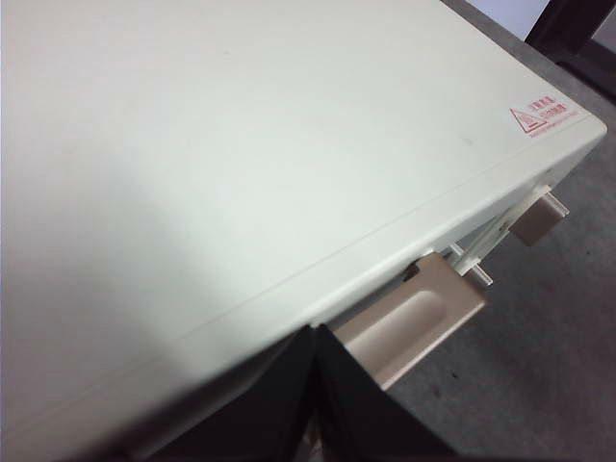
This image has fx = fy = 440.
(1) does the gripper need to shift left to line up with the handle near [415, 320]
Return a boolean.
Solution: false
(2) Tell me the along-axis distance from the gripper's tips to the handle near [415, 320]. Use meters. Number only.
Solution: 0.018
